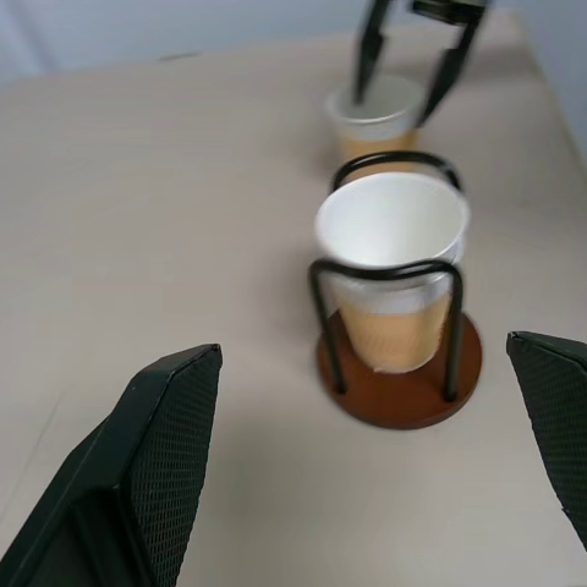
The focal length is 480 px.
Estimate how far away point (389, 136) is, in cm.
36.1
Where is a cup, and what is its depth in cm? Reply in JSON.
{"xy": [378, 125], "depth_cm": 35.4}
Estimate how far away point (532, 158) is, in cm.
40.2
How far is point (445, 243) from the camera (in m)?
0.235
